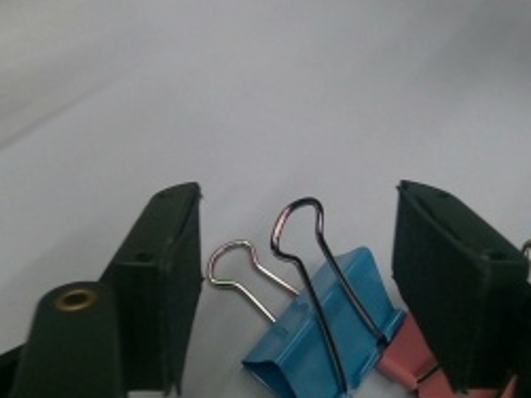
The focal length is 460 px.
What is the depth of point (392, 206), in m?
0.164
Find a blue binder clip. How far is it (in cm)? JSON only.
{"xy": [312, 358], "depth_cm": 11.1}
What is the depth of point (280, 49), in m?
0.206
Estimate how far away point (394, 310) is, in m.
0.133
